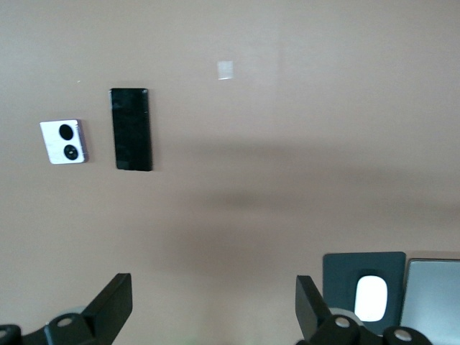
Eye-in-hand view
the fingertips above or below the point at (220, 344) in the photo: above
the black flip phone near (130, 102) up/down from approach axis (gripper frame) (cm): up: 17
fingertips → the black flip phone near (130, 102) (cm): 44
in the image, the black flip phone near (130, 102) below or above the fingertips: above
